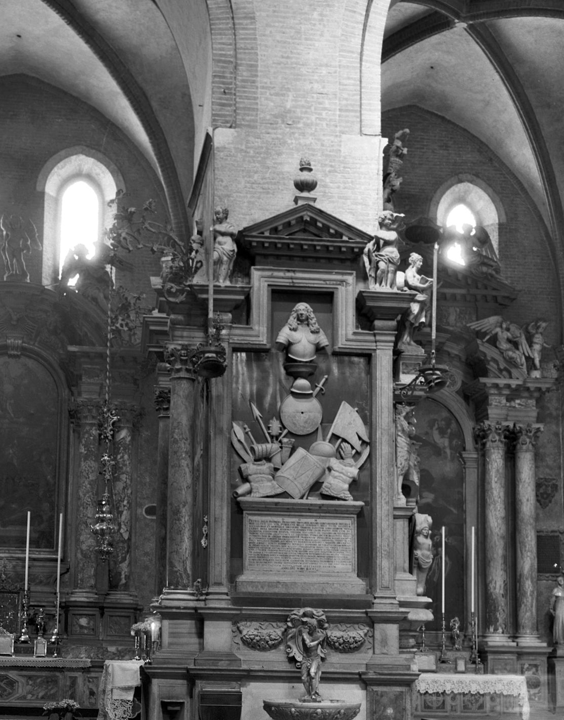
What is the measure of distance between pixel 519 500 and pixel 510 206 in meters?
5.30

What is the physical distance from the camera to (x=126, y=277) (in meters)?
22.2

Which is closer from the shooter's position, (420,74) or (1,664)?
(1,664)

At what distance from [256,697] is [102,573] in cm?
919

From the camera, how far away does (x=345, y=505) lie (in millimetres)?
12402

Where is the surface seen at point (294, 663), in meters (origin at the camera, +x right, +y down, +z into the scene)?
(0.11, 2.70, 12.05)

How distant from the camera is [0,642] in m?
18.0

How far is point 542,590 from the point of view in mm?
22089

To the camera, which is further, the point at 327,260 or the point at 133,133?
the point at 133,133

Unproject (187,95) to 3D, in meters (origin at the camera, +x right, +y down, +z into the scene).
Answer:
(-1.52, -4.25, 21.94)

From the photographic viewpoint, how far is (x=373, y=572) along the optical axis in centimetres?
1239

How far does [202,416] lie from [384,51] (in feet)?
34.1

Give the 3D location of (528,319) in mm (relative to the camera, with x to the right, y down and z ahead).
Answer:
(4228, -694, 23292)

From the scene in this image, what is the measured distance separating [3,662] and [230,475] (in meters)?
6.65

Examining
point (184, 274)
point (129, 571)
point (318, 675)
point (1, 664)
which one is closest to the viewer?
point (318, 675)

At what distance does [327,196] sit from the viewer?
1331 centimetres

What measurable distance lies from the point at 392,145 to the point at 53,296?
813 cm

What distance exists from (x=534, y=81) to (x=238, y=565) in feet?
41.8

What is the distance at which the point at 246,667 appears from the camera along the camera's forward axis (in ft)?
39.2

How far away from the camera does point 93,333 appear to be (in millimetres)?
21393

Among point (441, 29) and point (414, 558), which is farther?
point (441, 29)

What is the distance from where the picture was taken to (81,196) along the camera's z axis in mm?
22908

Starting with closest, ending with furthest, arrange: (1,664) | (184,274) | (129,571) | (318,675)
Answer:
(318,675) < (184,274) < (1,664) < (129,571)
